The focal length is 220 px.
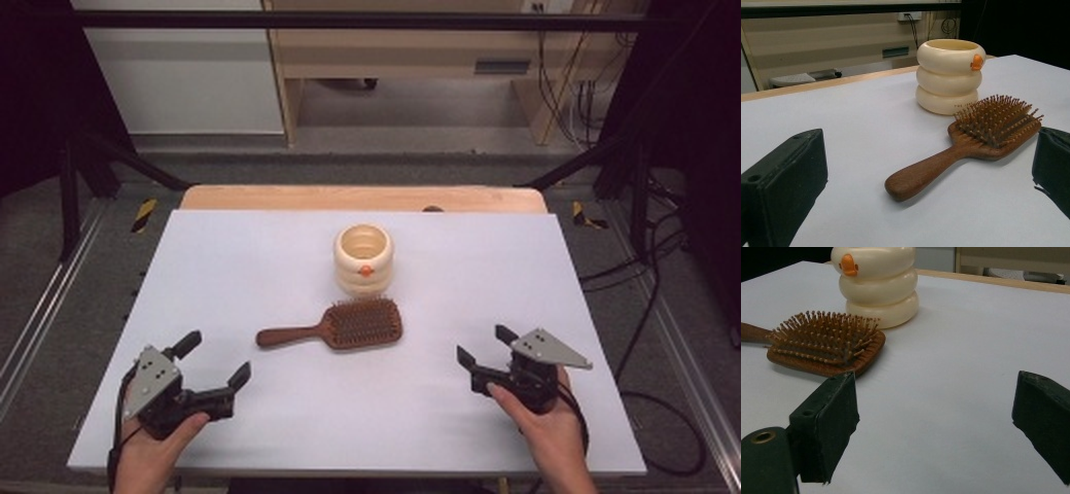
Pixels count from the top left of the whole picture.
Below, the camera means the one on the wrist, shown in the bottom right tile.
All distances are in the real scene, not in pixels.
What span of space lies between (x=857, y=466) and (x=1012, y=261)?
143.6 cm

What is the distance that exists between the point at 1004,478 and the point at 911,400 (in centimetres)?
9.3

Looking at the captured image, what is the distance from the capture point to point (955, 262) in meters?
1.389

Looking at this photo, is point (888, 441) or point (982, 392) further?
point (982, 392)

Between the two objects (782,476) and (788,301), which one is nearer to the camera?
(782,476)

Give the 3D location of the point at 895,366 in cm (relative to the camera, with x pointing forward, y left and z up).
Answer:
(23.9, 1.0, 0.5)

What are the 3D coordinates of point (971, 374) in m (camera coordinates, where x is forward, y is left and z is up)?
(0.215, -0.065, -0.004)

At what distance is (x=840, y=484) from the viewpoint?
0.495 feet

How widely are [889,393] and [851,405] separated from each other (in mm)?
116

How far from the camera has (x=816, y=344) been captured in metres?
0.236

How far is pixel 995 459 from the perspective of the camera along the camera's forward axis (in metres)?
0.150

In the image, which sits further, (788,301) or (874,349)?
(788,301)

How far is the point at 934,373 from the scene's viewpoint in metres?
0.223

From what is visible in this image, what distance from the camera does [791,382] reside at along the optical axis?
23.7cm

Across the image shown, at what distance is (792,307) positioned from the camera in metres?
0.388

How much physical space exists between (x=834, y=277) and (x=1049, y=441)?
0.514m

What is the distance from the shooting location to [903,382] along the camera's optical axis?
0.718ft

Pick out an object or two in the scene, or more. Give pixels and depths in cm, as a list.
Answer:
- hairbrush [818, 342]: 23.9 cm
